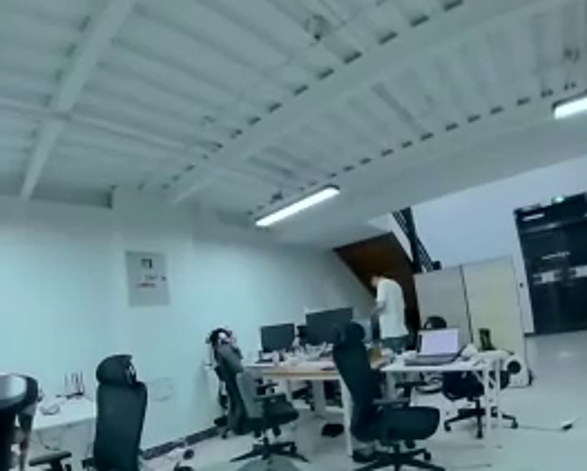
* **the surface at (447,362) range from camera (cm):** 228.3
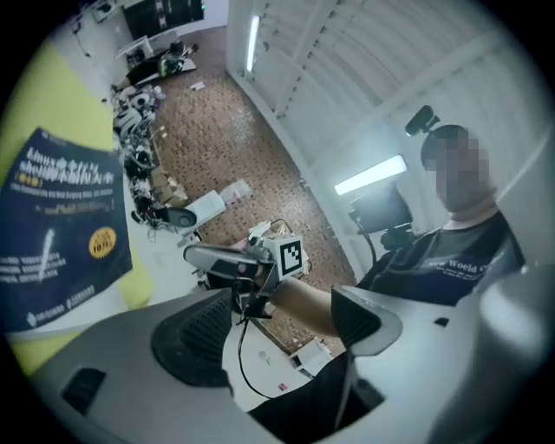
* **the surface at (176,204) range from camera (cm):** 175.5
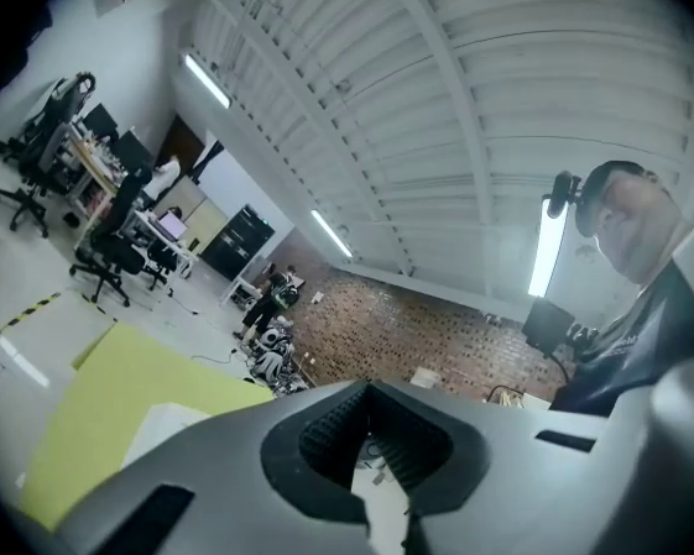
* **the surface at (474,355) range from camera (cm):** 201.7
